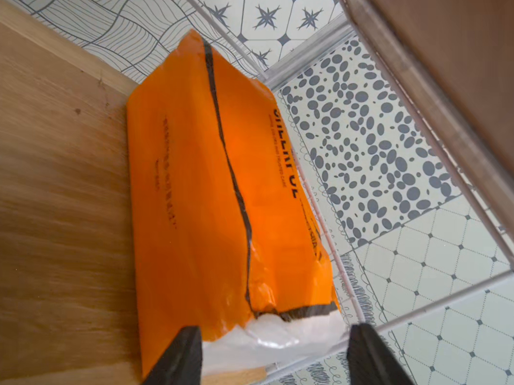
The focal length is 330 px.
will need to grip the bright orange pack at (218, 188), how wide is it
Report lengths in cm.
Around 8.6 centimetres across.

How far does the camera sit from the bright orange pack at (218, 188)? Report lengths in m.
0.138 metres from the camera.

